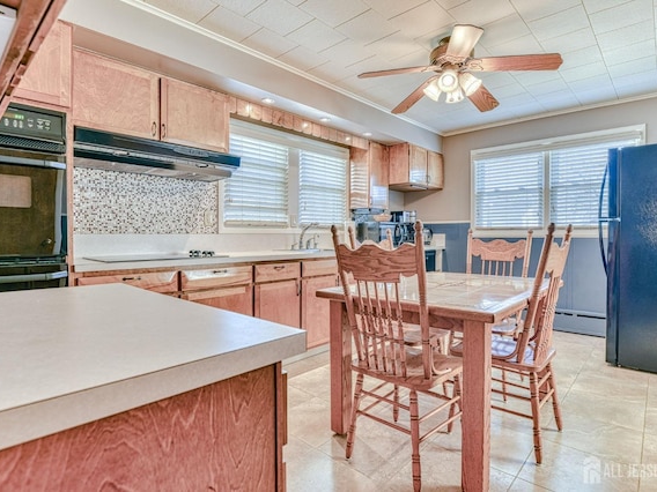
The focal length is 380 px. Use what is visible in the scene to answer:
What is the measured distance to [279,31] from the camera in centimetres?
277

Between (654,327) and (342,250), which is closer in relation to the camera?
(342,250)

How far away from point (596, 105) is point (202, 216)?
4.38 meters

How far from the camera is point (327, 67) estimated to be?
3350mm

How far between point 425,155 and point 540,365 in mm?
3784

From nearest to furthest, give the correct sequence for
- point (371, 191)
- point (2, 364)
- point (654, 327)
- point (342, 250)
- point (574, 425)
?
point (2, 364) < point (342, 250) < point (574, 425) < point (654, 327) < point (371, 191)

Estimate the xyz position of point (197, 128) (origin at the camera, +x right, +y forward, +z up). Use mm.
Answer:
(-1011, 2962, 905)

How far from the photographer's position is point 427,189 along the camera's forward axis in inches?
217

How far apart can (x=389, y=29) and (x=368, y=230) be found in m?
2.31

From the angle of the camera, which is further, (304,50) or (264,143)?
(264,143)

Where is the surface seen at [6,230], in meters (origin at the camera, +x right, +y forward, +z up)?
(-1.62, 1.95, 0.08)

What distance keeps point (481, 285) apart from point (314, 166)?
271cm

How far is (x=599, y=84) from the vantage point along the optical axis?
3.68 meters

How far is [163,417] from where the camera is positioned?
601 mm

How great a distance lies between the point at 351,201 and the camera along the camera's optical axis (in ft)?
15.8

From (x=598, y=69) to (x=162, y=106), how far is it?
3687 millimetres

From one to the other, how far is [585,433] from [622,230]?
1.83 metres

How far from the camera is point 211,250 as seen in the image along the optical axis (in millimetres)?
3489

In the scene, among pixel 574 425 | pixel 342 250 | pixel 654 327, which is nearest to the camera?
pixel 342 250

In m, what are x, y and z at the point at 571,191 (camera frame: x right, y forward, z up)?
(2.84, 4.40, 0.64)

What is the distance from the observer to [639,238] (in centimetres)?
301

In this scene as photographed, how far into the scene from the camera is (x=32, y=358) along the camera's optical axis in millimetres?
603

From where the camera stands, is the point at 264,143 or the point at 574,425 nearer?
the point at 574,425
